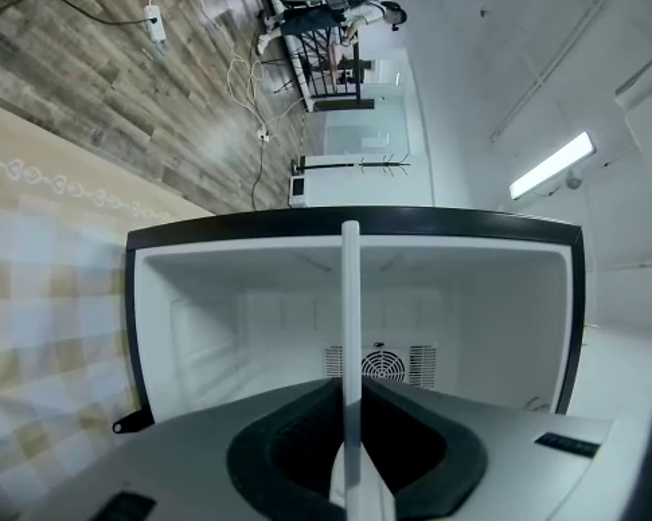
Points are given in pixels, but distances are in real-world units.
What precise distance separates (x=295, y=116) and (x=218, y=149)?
2.186 meters

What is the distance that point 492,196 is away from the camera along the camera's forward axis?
2.648 meters

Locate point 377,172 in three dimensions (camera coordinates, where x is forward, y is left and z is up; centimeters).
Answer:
(301.0, -78.1, 140.1)

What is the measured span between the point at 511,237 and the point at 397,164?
337.4cm

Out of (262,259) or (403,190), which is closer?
(262,259)

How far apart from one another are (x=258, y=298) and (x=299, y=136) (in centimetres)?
355.7

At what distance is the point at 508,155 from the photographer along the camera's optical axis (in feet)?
7.479

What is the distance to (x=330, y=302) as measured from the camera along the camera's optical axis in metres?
0.313

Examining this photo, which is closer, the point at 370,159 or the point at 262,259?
the point at 262,259

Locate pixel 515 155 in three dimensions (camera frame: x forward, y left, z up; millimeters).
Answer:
(2125, -2783, 1671)

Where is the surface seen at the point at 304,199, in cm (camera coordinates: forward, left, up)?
(287.9, 31.5, 88.1)

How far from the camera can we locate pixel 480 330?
21.1 cm

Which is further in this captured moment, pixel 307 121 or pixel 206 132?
pixel 307 121

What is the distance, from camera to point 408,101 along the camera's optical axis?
3.110 meters

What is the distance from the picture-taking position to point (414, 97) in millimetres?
3091

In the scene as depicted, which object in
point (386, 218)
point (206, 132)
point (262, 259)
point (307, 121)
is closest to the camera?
point (386, 218)

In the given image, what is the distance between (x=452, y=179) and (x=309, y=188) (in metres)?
2.291

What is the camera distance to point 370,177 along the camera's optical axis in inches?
118.82

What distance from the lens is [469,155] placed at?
276.2 centimetres

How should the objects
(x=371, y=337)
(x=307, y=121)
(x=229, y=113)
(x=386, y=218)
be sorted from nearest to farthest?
(x=386, y=218)
(x=371, y=337)
(x=229, y=113)
(x=307, y=121)

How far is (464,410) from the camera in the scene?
52 millimetres

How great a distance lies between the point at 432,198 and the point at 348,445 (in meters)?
3.365

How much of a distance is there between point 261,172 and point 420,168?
239.5 centimetres
